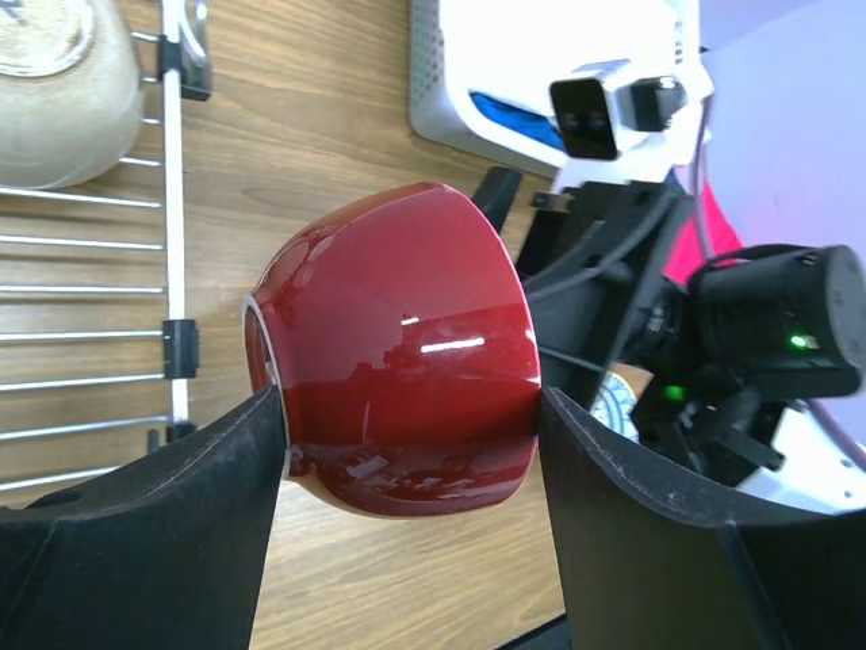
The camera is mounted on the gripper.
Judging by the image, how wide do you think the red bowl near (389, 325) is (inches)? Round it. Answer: 3 in
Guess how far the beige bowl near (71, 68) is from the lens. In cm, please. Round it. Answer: 22 cm
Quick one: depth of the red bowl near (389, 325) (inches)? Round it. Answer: 5 in
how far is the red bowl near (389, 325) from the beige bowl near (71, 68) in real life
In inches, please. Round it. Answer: 8 in
